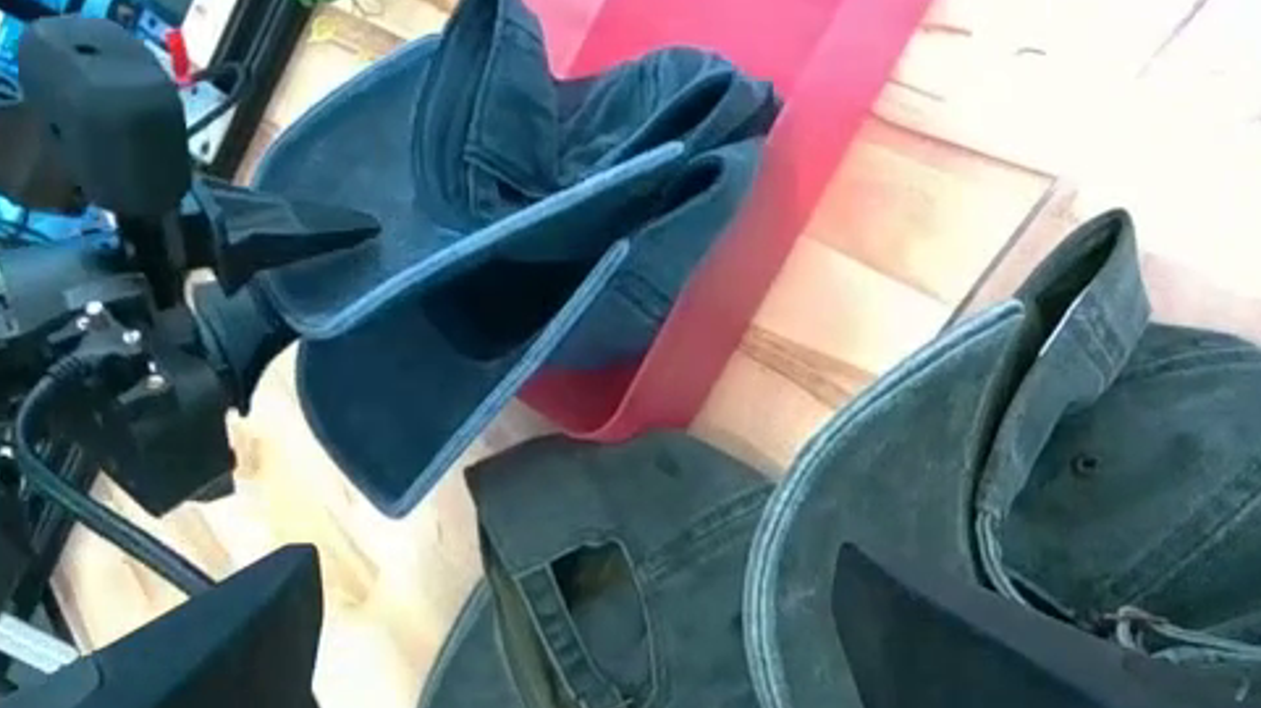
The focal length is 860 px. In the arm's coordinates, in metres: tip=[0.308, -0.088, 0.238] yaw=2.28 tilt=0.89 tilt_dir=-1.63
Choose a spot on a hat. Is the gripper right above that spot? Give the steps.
Hat: at (1089, 460)
Spot straight below the gripper: (1026, 619)
Gap right in the picture ≈ 0.027 m
Gap up in the picture ≈ 0.050 m
Picture right, in the arm's axes = (cos(yaw), sin(yaw)) = (cos(2.28), sin(2.28)) = (-0.651, 0.759)
Picture up, in the arm's axes = (-sin(yaw), cos(yaw)) = (-0.759, -0.651)
Move = gap right * picture right + gap up * picture up = 0.027 * (-0.651, 0.759) + 0.050 * (-0.759, -0.651) = (-0.056, -0.012) m
Goal = tip + move = (0.308, -0.088) + (-0.056, -0.012) = (0.252, -0.100) m
Length of the move = sqrt((-0.056)^2 + (-0.012)^2) = 0.057 m
Lined up (within 0.02 m)? 0.057 >= 0.02, so no
